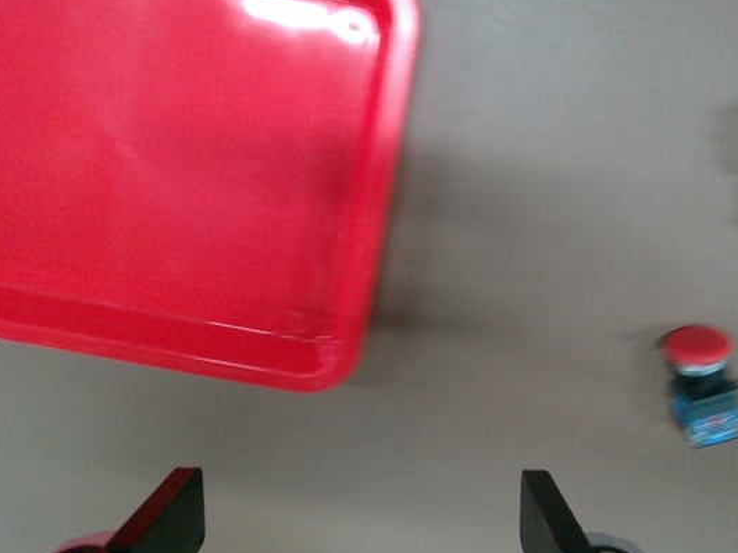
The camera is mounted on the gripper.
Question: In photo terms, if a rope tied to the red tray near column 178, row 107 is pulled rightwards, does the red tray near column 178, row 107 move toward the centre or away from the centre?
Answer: toward the centre

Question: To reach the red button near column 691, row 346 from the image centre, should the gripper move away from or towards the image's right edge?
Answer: towards

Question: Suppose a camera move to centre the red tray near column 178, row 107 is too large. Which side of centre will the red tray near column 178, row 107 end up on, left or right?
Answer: right

